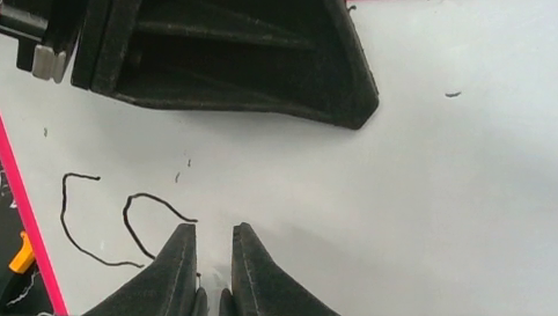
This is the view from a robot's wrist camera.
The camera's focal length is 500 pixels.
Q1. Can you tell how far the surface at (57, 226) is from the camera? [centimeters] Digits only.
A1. 19

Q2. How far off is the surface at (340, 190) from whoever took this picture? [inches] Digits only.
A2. 7

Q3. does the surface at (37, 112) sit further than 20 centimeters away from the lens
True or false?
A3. false

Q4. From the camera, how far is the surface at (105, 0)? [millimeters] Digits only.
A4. 102

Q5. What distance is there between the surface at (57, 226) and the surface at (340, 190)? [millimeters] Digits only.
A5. 112

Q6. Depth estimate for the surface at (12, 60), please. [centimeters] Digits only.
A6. 17

